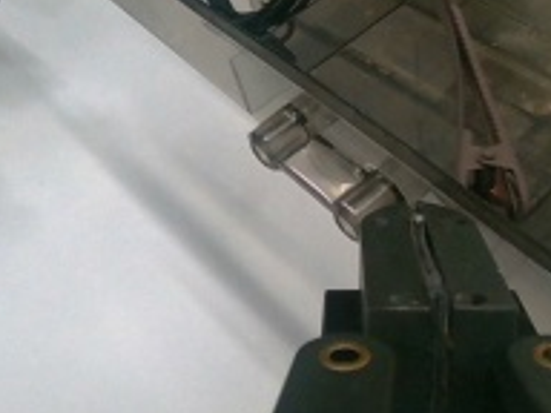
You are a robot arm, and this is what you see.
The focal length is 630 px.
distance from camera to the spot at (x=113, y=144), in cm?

about 26.2 cm

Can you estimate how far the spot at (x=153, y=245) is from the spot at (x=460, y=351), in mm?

about 169 mm

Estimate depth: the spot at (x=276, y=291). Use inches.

about 8.2 in

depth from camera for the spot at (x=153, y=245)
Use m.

about 0.230 m

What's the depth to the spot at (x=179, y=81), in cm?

about 27.5 cm

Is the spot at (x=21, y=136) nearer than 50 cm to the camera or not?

yes

